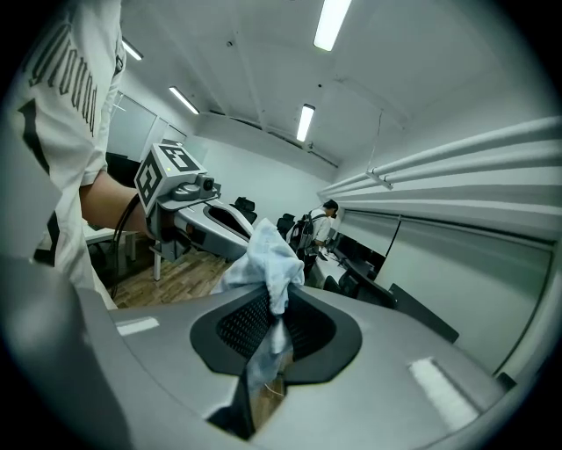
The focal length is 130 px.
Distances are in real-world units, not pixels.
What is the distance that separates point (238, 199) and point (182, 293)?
1600 mm

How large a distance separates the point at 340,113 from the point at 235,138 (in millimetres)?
3402

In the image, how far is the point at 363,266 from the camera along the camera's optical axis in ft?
5.097

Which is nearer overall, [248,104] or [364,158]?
[364,158]

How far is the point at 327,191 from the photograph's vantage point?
3244mm

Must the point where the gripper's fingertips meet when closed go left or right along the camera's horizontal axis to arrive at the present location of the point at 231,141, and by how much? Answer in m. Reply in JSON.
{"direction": "left", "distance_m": 1.720}

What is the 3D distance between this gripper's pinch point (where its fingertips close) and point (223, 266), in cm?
232.3

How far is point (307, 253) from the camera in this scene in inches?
63.68

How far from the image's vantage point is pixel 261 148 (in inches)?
159.54

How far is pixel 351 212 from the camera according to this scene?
2.985 metres

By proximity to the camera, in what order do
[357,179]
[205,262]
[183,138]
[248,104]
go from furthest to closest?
[183,138] > [248,104] > [205,262] > [357,179]

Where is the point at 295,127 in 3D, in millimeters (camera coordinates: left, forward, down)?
(-381, 3252, -2640)

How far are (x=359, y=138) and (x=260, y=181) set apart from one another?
303.4 centimetres

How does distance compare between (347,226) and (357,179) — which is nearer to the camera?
(357,179)

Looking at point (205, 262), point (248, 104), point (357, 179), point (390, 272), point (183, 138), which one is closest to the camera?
point (390, 272)

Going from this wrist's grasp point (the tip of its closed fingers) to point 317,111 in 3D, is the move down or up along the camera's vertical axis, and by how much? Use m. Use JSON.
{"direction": "up", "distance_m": 2.395}

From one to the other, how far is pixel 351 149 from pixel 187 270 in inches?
173.81

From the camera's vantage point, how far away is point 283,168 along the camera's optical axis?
4142 millimetres

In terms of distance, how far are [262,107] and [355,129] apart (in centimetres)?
235.3

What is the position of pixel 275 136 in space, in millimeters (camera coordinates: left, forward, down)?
(223, 4045, -2862)

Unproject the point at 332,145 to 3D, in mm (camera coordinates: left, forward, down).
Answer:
(-1438, 3344, -2156)

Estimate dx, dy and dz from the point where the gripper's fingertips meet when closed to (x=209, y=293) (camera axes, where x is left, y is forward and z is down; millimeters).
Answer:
(902, 1315, 851)

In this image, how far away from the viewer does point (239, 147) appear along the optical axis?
13.147ft

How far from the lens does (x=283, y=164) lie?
162.72 inches

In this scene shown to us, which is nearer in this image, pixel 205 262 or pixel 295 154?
pixel 205 262

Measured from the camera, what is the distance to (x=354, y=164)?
2.984 metres

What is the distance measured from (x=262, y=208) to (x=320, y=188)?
6.672 feet
